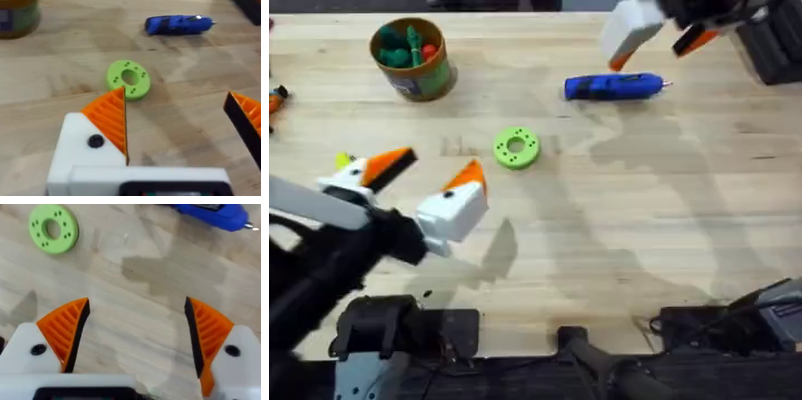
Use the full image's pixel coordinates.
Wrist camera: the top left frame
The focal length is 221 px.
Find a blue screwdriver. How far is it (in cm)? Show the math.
Position in the image: (178, 23)
Edges: (179, 15), (179, 35)
Span in pixels = 35 − 15 = 20 px
Actual span ≈ 4.8 cm
Depth = focal length × actual span / span in pixels = 221 × 4.8 / 20 = 53.0 cm
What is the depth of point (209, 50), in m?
0.594
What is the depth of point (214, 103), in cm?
49.9
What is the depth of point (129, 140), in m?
0.387
